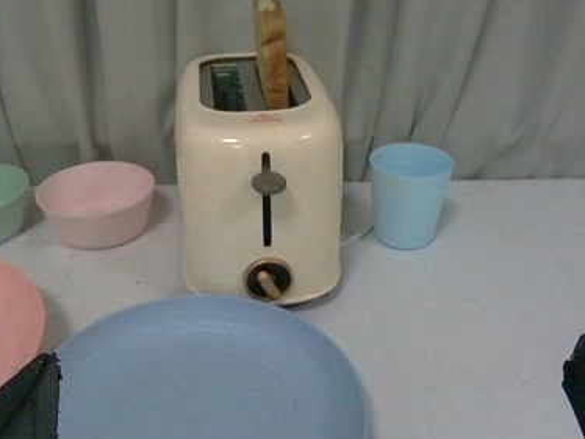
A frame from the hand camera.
To bring the jaws onto the blue plate @ (213, 414) vertically in the wrist view, the gripper should travel 26 centimeters down.
To line up with the blue plate @ (213, 414), the gripper must shift left.
The gripper's remaining advance to be level with the cream toaster @ (258, 167) is 33 centimeters.
The axial distance from the jaws to the blue plate @ (213, 414) is 22 centimeters.
